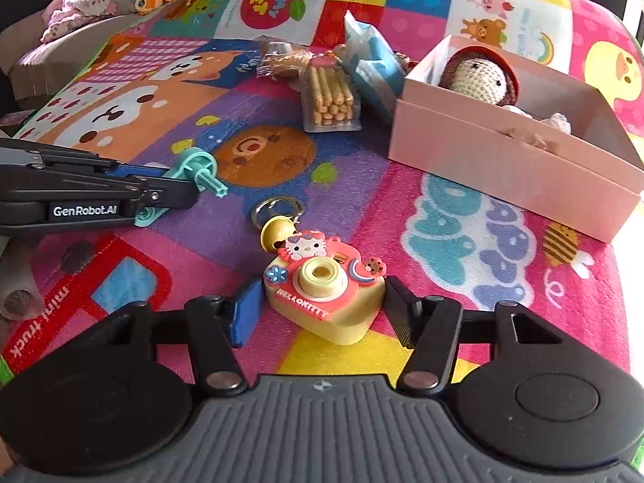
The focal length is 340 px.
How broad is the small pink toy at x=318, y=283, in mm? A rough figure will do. 47 mm
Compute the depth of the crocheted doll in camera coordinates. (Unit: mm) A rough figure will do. 263 mm
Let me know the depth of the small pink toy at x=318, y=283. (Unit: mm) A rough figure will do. 120 mm
